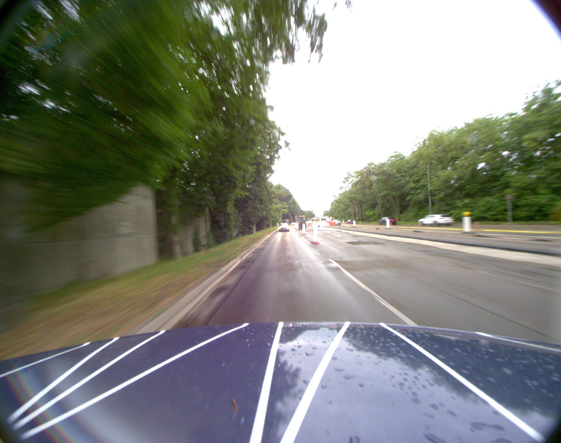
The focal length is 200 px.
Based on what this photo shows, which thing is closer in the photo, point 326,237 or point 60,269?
point 60,269

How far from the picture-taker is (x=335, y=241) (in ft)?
48.1

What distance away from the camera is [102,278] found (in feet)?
20.4

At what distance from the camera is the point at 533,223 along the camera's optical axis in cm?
1896

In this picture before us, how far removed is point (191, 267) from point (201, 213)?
548cm

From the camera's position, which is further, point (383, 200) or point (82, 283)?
point (383, 200)

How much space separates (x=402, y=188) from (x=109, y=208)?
51.5m

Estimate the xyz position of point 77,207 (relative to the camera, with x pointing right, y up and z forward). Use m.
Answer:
(-6.03, 0.49, 5.81)

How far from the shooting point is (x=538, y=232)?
13.0 m

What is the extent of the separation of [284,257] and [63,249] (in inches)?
289

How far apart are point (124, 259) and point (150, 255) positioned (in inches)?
55.1

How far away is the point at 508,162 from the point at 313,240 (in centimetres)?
2620

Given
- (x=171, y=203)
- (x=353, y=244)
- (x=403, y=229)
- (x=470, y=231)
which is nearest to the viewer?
(x=171, y=203)

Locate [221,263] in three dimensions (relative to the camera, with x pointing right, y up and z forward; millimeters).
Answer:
(-2219, -1483, 7290)

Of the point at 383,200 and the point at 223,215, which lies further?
the point at 383,200

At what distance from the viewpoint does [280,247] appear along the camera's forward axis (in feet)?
42.0

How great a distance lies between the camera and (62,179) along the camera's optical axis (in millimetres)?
5562

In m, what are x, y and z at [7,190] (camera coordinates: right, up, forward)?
(-3.71, 0.46, 2.66)

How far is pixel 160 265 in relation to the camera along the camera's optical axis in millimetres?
8500

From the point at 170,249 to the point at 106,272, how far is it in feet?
10.4

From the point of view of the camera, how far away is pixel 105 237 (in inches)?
251

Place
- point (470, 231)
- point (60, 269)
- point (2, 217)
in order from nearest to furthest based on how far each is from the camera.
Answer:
point (2, 217) < point (60, 269) < point (470, 231)

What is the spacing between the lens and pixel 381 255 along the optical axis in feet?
29.0
